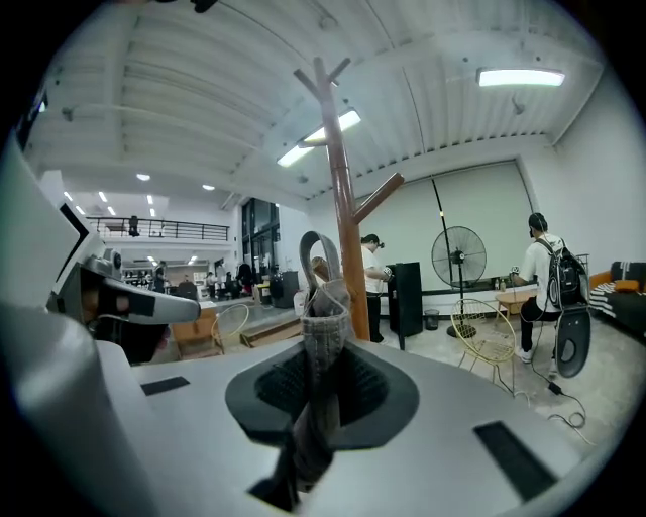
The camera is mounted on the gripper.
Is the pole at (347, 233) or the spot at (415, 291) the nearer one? The pole at (347, 233), it seems.
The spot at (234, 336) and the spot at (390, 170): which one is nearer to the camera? The spot at (234, 336), it seems.
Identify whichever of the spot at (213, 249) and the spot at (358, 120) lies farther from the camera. The spot at (213, 249), by depth.
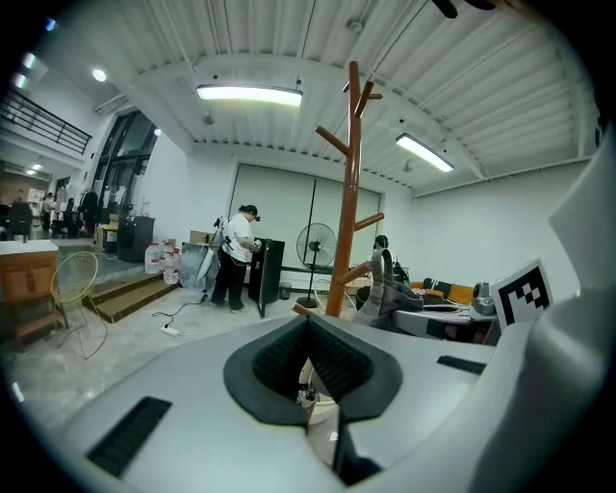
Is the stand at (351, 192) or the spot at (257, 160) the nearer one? The stand at (351, 192), it seems.
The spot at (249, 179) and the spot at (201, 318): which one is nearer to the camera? The spot at (201, 318), it seems.
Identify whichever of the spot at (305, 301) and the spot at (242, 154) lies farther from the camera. The spot at (242, 154), by depth.
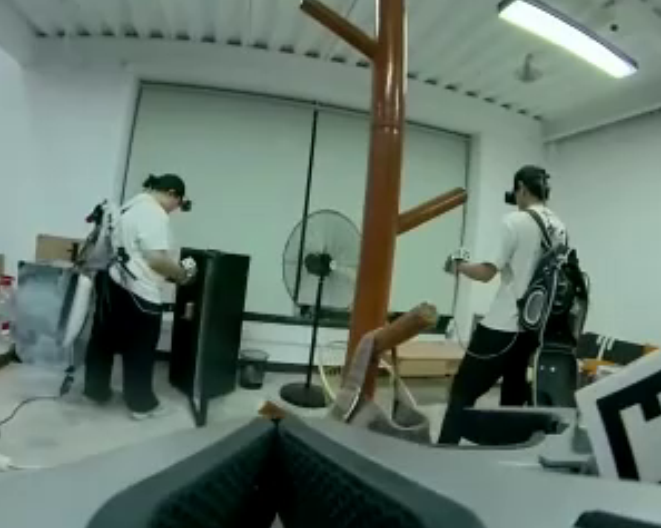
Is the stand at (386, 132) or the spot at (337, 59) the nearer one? The stand at (386, 132), it seems.
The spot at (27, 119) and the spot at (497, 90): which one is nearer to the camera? The spot at (27, 119), it seems.
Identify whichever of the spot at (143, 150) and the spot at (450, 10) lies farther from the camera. The spot at (143, 150), by depth.
